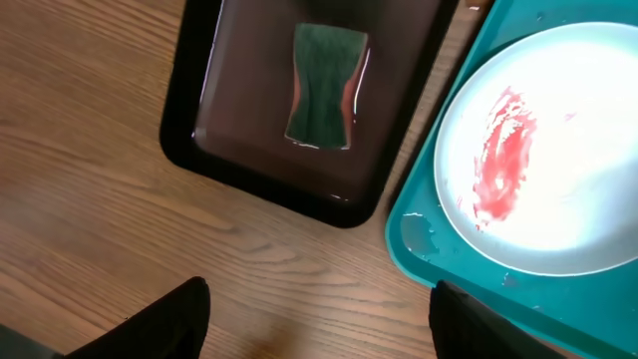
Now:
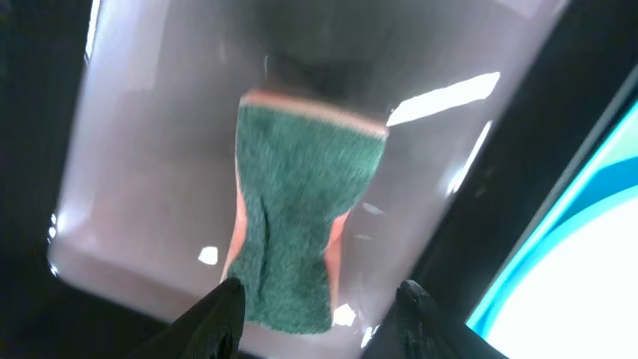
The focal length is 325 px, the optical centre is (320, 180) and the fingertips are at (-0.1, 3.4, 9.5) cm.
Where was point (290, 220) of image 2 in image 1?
[322, 83]
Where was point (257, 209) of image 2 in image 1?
[305, 80]
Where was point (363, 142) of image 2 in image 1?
[353, 39]
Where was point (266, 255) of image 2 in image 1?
[311, 105]
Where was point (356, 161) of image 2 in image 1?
[351, 47]
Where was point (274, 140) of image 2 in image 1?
[312, 39]
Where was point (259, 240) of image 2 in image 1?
[307, 97]
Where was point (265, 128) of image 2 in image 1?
[308, 33]
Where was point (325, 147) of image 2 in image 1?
[336, 40]
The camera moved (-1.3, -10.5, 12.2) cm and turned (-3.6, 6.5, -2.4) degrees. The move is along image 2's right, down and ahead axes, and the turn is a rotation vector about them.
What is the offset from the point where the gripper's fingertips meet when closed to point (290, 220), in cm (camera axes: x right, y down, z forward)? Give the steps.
Match in image 1: (322, 83)
Lens distortion: small
Without the rotation = (322, 83) rotated by (3.6, -6.5, 2.4) degrees = (289, 59)
Parallax in y = 59 - 220 = -161 px
Pixels from centre = 59 - 180 = -121 px
Depth = (focal length * move down - pixels from centre * move ahead) / parallax = (325 * (-10.5) - (-121) * 12.2) / (-161) = (-3412.5 - (-1476.2)) / (-161) = -1936.3 / (-161) = 12.0 cm
Right of the camera = (x - centre x) * depth / focal length = (290 - 320) * 12.0 / 325 = -1.1 cm
Down from the camera = (y - centre y) * depth / focal length = (220 - 180) * 12.0 / 325 = 1.5 cm
Offset = (right, down, depth) - fingertips = (-1.1, 1.5, 12.0) - (-0.1, 3.4, 9.5) = (-1.0, -1.9, 2.5) cm
Between the fingers? no
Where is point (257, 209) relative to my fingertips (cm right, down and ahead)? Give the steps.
Match in image 1: (305, 80)
Lens distortion: small
Without the rotation = (305, 80) rotated by (3.6, -6.5, 2.4) degrees = (272, 55)
Parallax in y = 55 - 209 = -154 px
Pixels from centre = 55 - 180 = -125 px
Depth = (focal length * move down - pixels from centre * move ahead) / parallax = (325 * (-10.5) - (-125) * 12.2) / (-154) = (-3412.5 - (-1525)) / (-154) = -1887.5 / (-154) = 12.3 cm
Right of the camera = (x - centre x) * depth / focal length = (257 - 320) * 12.3 / 325 = -2.4 cm
Down from the camera = (y - centre y) * depth / focal length = (209 - 180) * 12.3 / 325 = 1.1 cm
Offset = (right, down, depth) - fingertips = (-2.4, 1.1, 12.3) - (-0.1, 3.4, 9.5) = (-2.3, -2.3, 2.8) cm
Between the fingers? no
